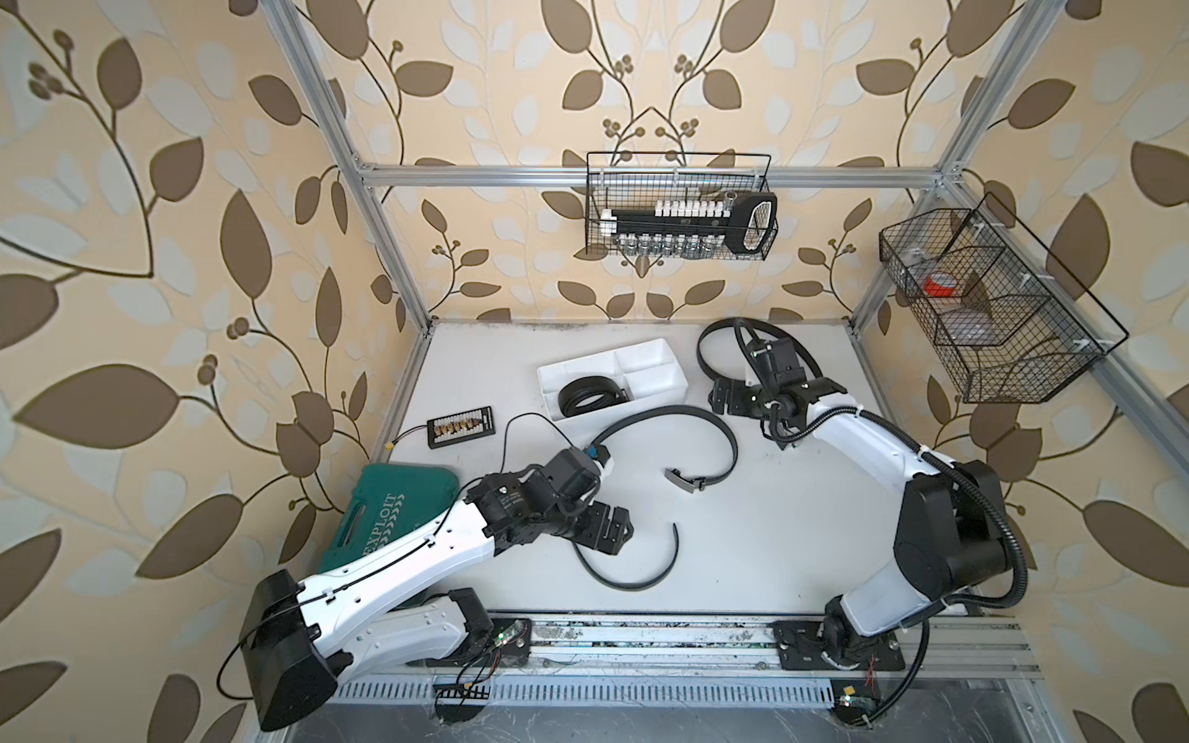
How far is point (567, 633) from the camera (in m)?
0.766
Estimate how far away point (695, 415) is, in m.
1.028
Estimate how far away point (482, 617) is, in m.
0.666
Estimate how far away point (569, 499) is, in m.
0.588
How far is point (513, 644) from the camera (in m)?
0.747
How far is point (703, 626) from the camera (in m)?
0.782
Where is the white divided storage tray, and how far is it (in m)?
(648, 370), 1.045 m
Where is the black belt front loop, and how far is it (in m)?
(573, 397), 0.952 m
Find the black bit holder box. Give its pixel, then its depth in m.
(463, 426), 1.003 m
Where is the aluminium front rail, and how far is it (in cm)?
(520, 648), 74.5 cm
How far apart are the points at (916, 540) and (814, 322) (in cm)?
86.2
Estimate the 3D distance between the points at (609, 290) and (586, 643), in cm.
78.7
